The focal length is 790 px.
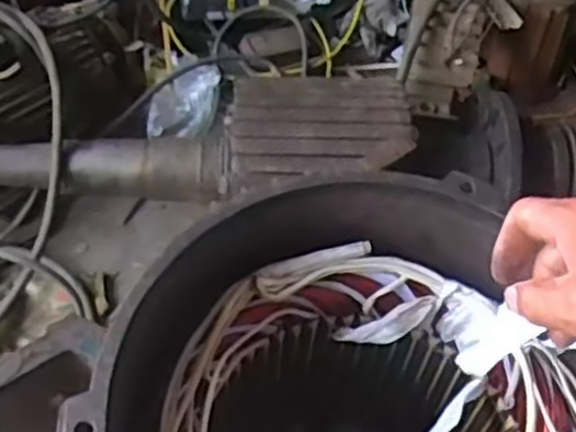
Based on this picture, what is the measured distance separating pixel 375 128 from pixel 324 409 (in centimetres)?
32.8

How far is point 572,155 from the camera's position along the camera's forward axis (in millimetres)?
995

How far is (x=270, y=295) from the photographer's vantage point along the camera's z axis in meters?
0.582

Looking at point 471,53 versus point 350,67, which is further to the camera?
point 350,67

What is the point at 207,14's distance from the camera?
49.03 inches

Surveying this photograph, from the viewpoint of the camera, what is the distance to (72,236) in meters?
1.090

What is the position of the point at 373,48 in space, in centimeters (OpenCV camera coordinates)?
(15.1, -29.6, 138.4)

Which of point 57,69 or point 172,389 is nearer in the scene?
point 172,389

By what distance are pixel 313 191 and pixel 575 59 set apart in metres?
0.952

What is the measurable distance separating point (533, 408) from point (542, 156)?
1.658ft

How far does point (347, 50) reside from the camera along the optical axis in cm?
132.0

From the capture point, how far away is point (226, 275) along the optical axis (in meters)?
0.560

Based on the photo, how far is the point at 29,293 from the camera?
3.362ft

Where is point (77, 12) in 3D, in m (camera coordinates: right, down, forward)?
(-0.310, -0.300, 1.164)

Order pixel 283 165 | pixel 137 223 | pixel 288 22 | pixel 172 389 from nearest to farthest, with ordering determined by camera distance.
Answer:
pixel 172 389 → pixel 283 165 → pixel 137 223 → pixel 288 22

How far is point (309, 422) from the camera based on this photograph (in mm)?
827

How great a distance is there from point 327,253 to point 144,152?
46.1 centimetres

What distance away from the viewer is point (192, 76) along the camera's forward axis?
1.182 metres

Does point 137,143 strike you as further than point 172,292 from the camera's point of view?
Yes

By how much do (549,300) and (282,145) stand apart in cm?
55.8

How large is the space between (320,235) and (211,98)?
24.32 inches

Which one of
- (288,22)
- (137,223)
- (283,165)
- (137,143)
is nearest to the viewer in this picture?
(283,165)

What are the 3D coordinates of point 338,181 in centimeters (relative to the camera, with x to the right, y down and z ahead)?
(3.7, -2.5, 57.3)
